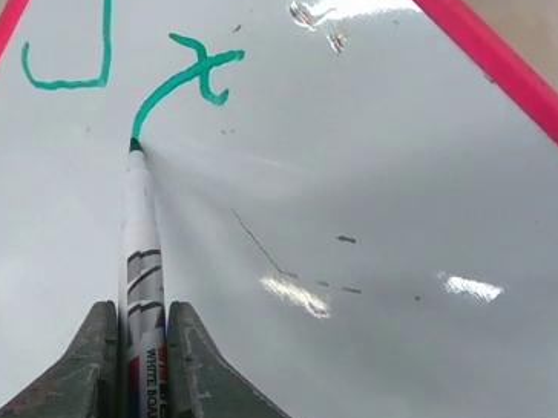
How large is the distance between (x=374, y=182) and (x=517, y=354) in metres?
0.05

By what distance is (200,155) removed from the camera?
17.1 cm

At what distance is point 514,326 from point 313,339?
0.05 m

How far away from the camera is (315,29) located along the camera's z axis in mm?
148

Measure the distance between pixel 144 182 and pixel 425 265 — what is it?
70 mm

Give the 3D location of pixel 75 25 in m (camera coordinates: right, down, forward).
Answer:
(-0.054, -0.049, 0.172)

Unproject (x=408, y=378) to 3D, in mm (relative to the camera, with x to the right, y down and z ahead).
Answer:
(31, 42, 170)

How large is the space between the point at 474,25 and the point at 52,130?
4.57 inches

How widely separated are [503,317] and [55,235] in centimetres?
12.9

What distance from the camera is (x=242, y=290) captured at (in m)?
0.18

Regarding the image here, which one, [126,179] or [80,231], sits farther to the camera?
[80,231]

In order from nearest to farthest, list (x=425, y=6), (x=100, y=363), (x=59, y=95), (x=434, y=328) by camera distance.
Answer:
(x=100, y=363), (x=425, y=6), (x=434, y=328), (x=59, y=95)

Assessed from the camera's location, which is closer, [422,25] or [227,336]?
[422,25]

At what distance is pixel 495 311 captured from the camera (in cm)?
15.5

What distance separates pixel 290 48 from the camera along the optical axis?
152 mm

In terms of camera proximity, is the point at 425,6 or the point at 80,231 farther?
the point at 80,231

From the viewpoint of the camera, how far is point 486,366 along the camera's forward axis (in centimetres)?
16.0

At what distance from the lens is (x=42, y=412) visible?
0.257ft

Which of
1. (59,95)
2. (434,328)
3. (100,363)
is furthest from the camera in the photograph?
(59,95)

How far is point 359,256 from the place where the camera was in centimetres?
16.3

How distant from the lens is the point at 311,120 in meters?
0.16

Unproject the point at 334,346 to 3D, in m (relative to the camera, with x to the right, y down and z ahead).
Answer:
(0.014, 0.036, 0.174)

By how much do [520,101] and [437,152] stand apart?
0.02 meters
